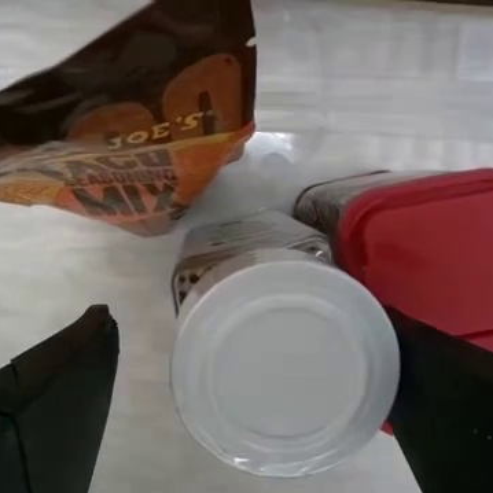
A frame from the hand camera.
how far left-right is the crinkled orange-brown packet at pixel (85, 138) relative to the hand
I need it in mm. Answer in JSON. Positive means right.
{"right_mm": -31}
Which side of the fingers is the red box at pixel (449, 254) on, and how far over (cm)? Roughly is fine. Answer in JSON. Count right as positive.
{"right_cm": 5}
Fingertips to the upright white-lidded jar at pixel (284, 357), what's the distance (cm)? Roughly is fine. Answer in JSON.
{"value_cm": 3}
